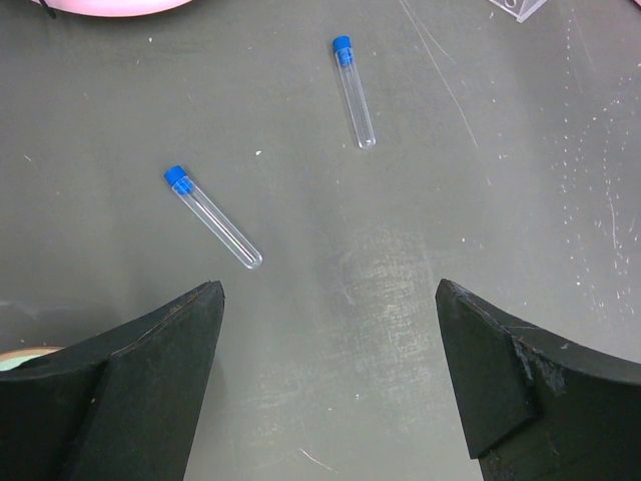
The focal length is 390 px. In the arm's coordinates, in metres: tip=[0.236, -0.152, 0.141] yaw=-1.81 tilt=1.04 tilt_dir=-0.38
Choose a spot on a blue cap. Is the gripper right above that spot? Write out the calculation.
Blue cap: pixel (342, 42)
Where the gripper would land: (287, 295)
Gap right in the image ~ 0.035 m
Gap up in the image ~ 0.185 m
Image right, in the arm's axes = (cos(yaw), sin(yaw)) = (cos(-1.81), sin(-1.81)) = (-0.237, -0.972)
Image up, in the arm's axes = (-sin(yaw), cos(yaw)) = (0.972, -0.237)
Move = gap right * image right + gap up * image up = 0.035 * (-0.237, -0.972) + 0.185 * (0.972, -0.237) = (0.172, -0.078) m
New position = tip + move = (0.236, -0.152) + (0.172, -0.078) = (0.408, -0.230) m
Distance to move = sqrt(0.172**2 + (-0.078)**2) = 0.189 m
Lined up (within 0.02 m)? 0.189 >= 0.02, so no
